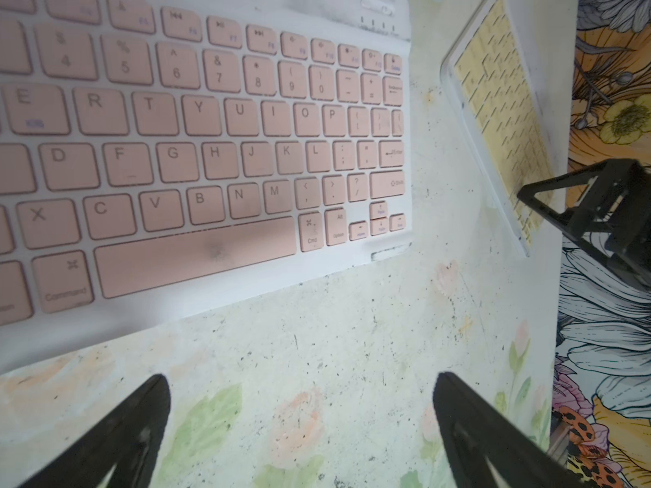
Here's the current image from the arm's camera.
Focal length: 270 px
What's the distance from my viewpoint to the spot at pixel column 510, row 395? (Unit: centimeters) 37.4
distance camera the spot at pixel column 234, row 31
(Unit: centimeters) 10.9
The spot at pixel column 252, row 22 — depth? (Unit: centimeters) 11.3
